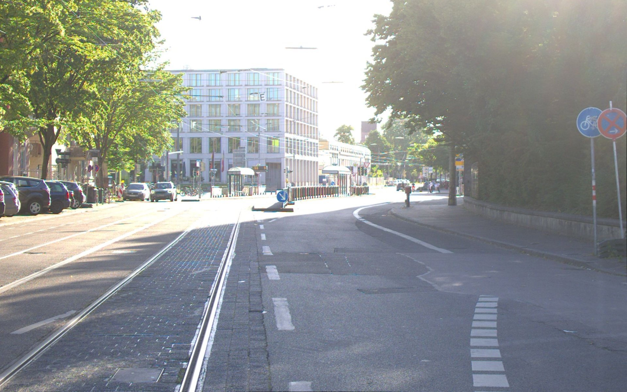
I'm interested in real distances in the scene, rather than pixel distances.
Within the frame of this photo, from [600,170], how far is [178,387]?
22880 mm

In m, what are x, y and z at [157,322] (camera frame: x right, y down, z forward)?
(-1.62, 1.37, 11.78)

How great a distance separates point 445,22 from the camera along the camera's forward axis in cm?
3257

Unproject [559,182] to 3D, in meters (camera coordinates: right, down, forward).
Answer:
(7.82, -0.30, 35.30)

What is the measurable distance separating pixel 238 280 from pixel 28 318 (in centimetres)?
491

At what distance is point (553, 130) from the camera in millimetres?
31686

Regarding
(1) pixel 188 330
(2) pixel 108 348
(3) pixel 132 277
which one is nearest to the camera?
(2) pixel 108 348

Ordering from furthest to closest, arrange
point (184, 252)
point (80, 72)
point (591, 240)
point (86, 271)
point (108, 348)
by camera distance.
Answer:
point (80, 72) > point (591, 240) > point (184, 252) > point (86, 271) > point (108, 348)

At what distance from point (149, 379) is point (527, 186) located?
1285 inches

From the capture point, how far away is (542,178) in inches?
1422

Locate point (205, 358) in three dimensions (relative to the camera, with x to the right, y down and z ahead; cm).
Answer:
(-92, 144, 972)

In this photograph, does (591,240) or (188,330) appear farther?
(591,240)

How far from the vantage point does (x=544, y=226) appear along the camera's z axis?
3433 centimetres

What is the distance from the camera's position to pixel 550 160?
36.9 metres

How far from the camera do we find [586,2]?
27.8 meters

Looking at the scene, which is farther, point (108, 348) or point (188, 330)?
point (188, 330)

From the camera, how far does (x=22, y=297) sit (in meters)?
14.4

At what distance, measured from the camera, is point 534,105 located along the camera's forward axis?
105 feet

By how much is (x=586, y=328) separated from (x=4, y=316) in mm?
6298

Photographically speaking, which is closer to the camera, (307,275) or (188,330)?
(188,330)

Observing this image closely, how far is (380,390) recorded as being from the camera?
26.5 feet

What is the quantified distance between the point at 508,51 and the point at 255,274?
18.7 meters

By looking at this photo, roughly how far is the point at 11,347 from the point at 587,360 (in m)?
5.12
